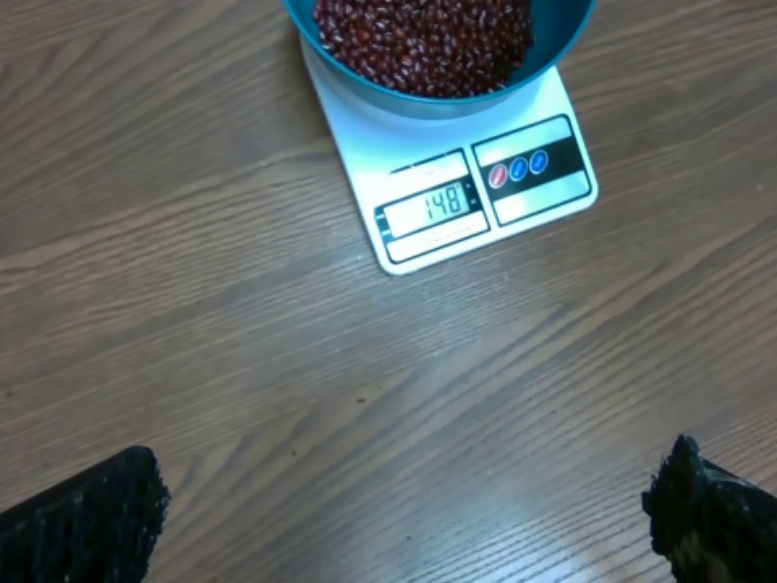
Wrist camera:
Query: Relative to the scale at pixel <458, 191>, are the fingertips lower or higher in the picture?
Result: lower
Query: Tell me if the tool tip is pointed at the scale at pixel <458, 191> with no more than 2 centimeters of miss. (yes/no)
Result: no
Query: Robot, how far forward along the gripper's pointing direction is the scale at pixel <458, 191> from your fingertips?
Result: 25.9 centimeters
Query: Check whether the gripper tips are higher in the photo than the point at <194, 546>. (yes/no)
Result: yes
